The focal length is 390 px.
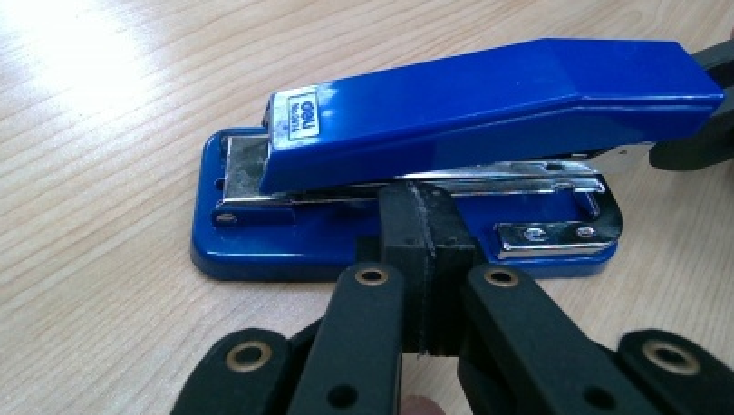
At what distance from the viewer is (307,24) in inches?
7.25

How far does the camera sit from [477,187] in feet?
0.38

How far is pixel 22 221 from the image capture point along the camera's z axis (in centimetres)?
11.0

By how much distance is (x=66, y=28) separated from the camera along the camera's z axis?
157 mm

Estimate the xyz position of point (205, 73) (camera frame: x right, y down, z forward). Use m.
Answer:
(-0.063, -0.053, 0.155)

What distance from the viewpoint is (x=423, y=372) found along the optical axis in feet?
0.34

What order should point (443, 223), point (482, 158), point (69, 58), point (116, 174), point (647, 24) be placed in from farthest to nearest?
point (647, 24)
point (69, 58)
point (116, 174)
point (482, 158)
point (443, 223)

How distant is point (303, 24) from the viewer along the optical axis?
0.18 m

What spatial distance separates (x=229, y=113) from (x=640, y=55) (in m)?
0.13

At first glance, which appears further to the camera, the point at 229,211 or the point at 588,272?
the point at 588,272

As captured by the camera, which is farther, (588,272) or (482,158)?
(588,272)

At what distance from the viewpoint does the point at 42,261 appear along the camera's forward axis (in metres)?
0.10

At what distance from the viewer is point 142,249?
11.1cm

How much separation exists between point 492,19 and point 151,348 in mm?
218

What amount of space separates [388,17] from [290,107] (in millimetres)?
126

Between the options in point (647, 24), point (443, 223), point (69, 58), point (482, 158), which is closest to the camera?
point (443, 223)

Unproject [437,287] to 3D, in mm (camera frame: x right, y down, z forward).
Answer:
(12, 14, 69)

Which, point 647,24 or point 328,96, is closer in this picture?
point 328,96

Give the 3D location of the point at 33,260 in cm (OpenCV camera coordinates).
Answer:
(-8.9, 1.4, 10.5)

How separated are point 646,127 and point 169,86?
15.4 cm

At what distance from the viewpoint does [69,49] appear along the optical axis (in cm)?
15.1

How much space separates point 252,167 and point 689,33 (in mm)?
283

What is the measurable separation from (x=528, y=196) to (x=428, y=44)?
0.333 ft
